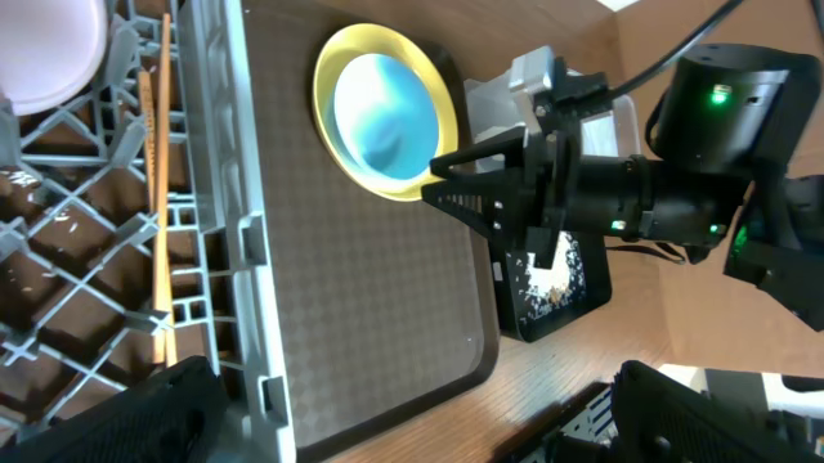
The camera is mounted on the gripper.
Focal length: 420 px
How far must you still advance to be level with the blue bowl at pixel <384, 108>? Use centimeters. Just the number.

38.4

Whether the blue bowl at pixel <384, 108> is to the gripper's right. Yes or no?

No.

